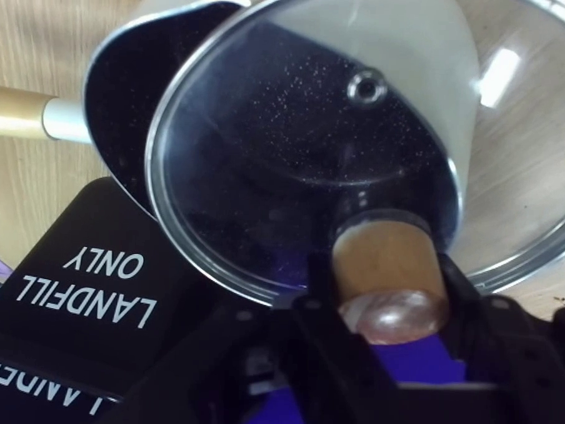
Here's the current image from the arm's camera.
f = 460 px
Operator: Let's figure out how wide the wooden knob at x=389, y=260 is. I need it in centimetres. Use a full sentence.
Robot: The wooden knob at x=389, y=260 is roughly 3.4 centimetres across.
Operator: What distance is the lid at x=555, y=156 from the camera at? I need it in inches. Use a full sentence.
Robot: The camera sees the lid at x=555, y=156 at a depth of 9.1 inches.
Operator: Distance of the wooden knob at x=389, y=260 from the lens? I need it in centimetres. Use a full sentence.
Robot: The wooden knob at x=389, y=260 has a depth from the camera of 14.6 centimetres.
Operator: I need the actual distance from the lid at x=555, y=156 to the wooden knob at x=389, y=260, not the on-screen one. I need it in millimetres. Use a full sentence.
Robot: The vector from the lid at x=555, y=156 to the wooden knob at x=389, y=260 has a length of 139 millimetres.
